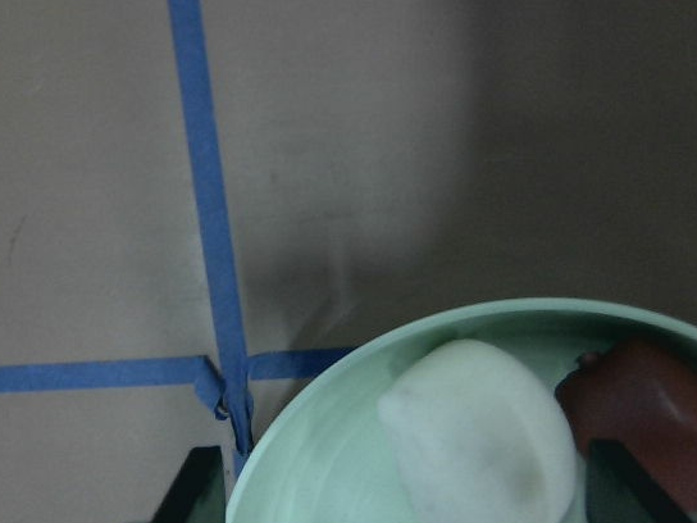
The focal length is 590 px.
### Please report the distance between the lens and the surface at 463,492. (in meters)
0.166 m

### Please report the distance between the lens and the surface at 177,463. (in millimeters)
214 mm

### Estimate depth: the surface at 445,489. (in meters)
0.167 m

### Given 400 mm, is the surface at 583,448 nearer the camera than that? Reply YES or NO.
YES

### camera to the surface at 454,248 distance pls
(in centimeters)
18.8 cm

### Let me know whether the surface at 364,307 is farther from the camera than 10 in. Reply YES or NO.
NO

